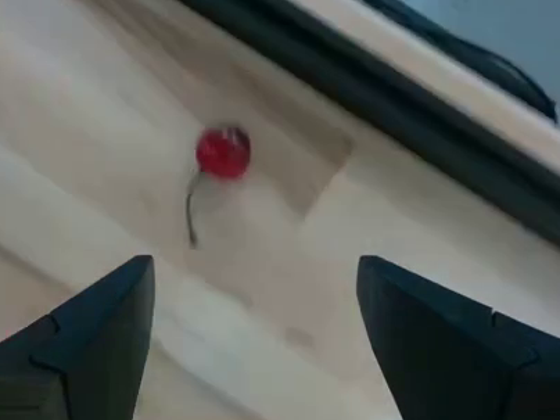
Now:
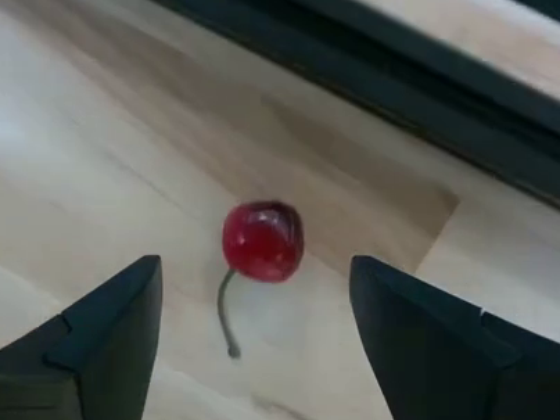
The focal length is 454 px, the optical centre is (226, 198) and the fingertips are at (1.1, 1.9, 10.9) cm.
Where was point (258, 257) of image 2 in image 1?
[220, 157]
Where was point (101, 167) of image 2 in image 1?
[113, 98]
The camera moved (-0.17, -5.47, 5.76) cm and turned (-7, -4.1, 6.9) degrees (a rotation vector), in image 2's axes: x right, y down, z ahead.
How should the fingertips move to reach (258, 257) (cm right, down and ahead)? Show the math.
In image 1: (220, 157)
Lens distortion: small
Without the rotation = (220, 157) rotated by (7, 4.1, -6.9) degrees = (244, 99)
Shift in y = 99 − 257 = -158 px
Pixels from centre = 99 − 198 = -99 px
Depth = (focal length × move down − pixels from centre × move ahead) ÷ shift = (454 × (-5.47) − (-99) × 5.76) ÷ (-158) = (-2483.38 − (-570.24)) ÷ (-158) = -1913.14 ÷ (-158) = 12.1 cm
Right of the camera = (x − centre x) × depth ÷ focal length = (258 − 226) × 12.1 ÷ 454 = 0.9 cm
Down from the camera = (y − centre y) × depth ÷ focal length = (257 − 198) × 12.1 ÷ 454 = 1.6 cm
Offset = (right, down, depth) − fingertips = (0.9, 1.6, 12.1) − (1.1, 1.9, 10.9) = (-0.2, -0.3, 1.2) cm
Would closing now pinch that exact spot? maybe
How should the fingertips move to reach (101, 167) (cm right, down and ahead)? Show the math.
In image 1: (113, 98)
Lens distortion: small
Without the rotation = (113, 98) rotated by (7, 4.1, -6.9) degrees = (129, 53)
Shift in y = 53 − 167 = -114 px
Pixels from centre = 53 − 198 = -145 px
Depth = (focal length × move down − pixels from centre × move ahead) ÷ shift = (454 × (-5.47) − (-145) × 5.76) ÷ (-114) = (-2483.38 − (-835.2)) ÷ (-114) = -1648.18 ÷ (-114) = 14.5 cm
Right of the camera = (x − centre x) × depth ÷ focal length = (101 − 226) × 14.5 ÷ 454 = -4.0 cm
Down from the camera = (y − centre y) × depth ÷ focal length = (167 − 198) × 14.5 ÷ 454 = -1.0 cm
Offset = (right, down, depth) − fingertips = (-4.0, -1.0, 14.5) − (1.1, 1.9, 10.9) = (-5.1, -2.9, 3.6) cm
Would closing now pinch that exact spot? no
